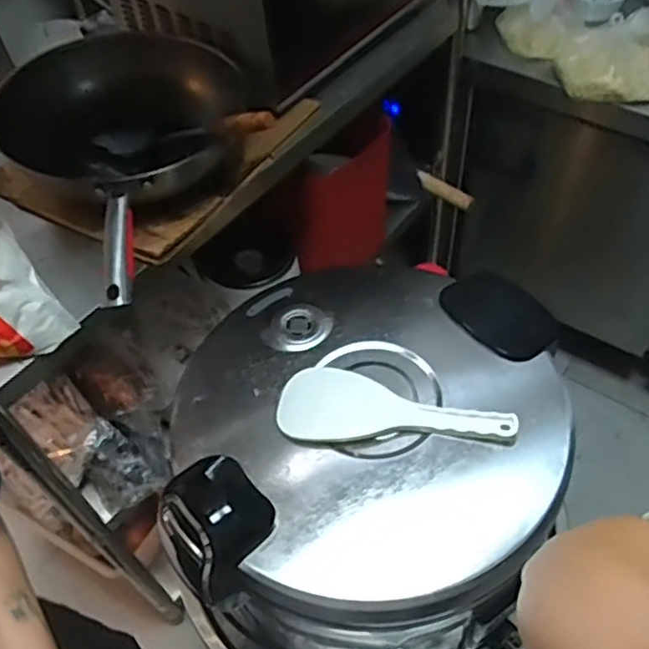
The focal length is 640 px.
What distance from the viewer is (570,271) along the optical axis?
1651 mm

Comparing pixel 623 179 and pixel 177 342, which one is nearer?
pixel 177 342

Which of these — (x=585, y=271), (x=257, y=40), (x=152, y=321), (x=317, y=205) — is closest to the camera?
(x=257, y=40)

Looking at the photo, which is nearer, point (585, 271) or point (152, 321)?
point (152, 321)

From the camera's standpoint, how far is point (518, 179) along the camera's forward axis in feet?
5.301

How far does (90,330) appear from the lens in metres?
1.053

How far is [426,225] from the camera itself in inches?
65.24

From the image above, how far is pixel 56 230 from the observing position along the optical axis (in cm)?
97.4

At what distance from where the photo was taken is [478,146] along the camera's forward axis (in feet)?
5.303

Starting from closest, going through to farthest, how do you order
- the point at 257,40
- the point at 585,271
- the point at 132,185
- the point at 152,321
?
the point at 132,185, the point at 257,40, the point at 152,321, the point at 585,271

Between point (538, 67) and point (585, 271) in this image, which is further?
point (585, 271)

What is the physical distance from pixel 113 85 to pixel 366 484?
2.346 feet

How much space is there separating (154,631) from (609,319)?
1.340m

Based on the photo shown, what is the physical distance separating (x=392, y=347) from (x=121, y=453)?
1.660 ft

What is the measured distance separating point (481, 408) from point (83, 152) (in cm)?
72.9

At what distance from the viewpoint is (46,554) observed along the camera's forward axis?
1306 mm

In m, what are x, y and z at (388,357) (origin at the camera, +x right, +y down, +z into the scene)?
(0.074, 0.039, 0.730)

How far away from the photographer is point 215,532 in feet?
1.919

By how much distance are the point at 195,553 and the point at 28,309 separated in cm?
33.7

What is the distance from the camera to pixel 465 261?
1846mm

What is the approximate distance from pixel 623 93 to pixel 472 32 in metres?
0.386

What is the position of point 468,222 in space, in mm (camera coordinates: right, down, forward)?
(385, -267, 1741)

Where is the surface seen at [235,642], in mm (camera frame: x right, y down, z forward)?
(-122, 435, 848)
